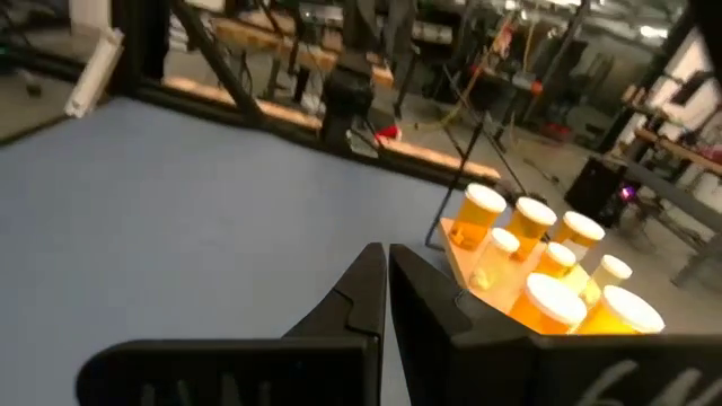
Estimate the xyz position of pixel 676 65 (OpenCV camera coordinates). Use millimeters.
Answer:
(2964, -1259, 3399)

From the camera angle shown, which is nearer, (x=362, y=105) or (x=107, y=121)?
(x=107, y=121)

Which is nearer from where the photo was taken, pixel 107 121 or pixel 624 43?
pixel 107 121

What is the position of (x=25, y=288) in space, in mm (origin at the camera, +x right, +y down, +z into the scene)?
(-249, 65, 272)

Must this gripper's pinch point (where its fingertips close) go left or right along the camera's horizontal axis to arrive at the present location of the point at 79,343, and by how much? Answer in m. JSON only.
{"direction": "left", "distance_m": 0.202}

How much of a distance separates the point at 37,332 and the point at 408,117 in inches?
162.33

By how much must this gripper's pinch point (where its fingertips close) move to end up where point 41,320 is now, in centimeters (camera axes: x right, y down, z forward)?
(-23.3, 6.6, 14.6)

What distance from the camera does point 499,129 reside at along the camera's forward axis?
422.3 centimetres

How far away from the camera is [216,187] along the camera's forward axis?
0.462 metres

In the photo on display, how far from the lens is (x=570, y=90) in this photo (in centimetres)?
396.2

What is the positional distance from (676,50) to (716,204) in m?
1.688

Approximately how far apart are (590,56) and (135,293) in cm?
462.6

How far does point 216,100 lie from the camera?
0.661 metres

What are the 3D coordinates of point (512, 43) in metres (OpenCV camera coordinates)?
(1.609, -1.649, 3.827)

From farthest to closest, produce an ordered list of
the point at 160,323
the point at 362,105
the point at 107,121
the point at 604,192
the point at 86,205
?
the point at 604,192, the point at 362,105, the point at 107,121, the point at 86,205, the point at 160,323

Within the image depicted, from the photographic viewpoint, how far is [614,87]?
380.1cm

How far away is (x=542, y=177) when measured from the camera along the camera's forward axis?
12.730ft

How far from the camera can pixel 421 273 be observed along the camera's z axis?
8.4cm

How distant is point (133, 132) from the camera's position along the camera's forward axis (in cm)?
52.1

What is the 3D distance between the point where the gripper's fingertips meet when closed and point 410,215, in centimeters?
44.7

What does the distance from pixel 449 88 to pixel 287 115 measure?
3808 millimetres

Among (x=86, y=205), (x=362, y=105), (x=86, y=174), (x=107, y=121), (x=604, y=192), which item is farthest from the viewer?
(x=604, y=192)

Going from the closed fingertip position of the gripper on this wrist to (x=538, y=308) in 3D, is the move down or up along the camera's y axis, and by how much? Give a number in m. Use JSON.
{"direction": "down", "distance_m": 0.061}

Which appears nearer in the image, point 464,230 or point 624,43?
point 464,230

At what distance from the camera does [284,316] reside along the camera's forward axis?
0.322 meters

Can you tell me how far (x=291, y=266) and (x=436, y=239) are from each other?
8.74 inches

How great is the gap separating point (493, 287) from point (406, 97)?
4192mm
